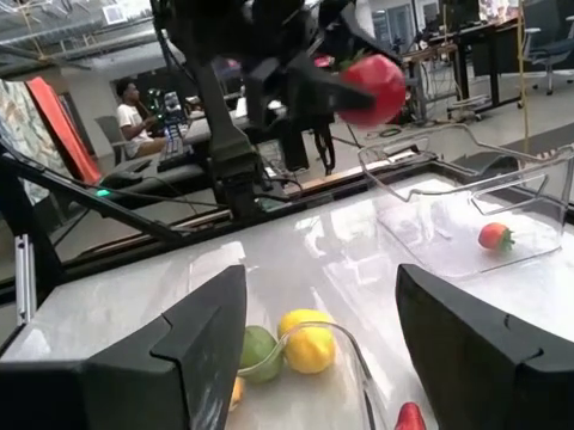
Query: Is the camera more than 900 centimetres away from pixel x=483, y=61? Return a boolean.
Result: false
Query: Please tell me the depth of pixel x=532, y=241 as seen from the camera.
Result: 39.5 centimetres
Query: please estimate depth for pixel x=35, y=289
Result: 58.6 centimetres
Query: please estimate depth for pixel x=261, y=105
Result: 35.2 centimetres
Query: How much distance separates the camera from pixel x=31, y=283?
Result: 57.9 centimetres
Query: How far away from the viewer does pixel x=501, y=129 sit?
Result: 353.1 centimetres
Query: How far do you reckon pixel x=31, y=283 is from pixel x=426, y=62?
Result: 469.6 centimetres
